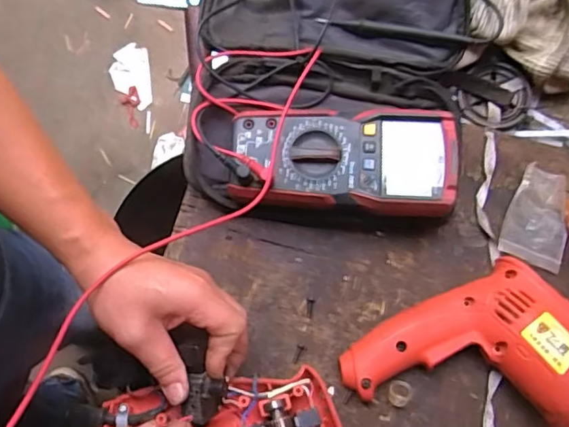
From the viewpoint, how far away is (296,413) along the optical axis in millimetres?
410

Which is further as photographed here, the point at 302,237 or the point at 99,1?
the point at 99,1

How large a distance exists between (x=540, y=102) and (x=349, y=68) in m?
0.183

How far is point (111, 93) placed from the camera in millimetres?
1377

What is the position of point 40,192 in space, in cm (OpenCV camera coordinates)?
(-16.4, -1.4, 35.2)

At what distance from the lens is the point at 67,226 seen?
36.0 cm

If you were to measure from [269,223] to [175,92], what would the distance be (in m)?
1.000

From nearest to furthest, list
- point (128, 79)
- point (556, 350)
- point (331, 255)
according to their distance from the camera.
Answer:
point (556, 350) → point (331, 255) → point (128, 79)

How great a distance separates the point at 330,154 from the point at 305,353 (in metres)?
0.166

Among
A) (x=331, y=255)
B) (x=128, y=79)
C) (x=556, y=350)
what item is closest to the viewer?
(x=556, y=350)

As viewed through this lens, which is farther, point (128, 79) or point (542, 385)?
point (128, 79)

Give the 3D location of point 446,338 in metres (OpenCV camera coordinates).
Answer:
(0.130, 0.100, 0.440)

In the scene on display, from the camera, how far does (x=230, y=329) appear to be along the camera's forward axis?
14.74 inches

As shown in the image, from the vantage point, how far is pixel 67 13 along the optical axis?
142.2 cm

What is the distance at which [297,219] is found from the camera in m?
0.470

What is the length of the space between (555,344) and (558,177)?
0.506 feet

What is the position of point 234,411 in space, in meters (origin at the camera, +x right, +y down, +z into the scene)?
(-0.039, 0.153, 0.416)

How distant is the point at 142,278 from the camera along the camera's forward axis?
0.364m

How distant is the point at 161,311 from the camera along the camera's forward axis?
1.192 feet

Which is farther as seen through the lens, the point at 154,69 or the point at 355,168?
the point at 154,69

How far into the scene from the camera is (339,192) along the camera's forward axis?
43.8 centimetres

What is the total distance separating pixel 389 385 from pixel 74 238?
0.271 m

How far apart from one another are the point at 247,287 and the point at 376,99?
20.4 centimetres
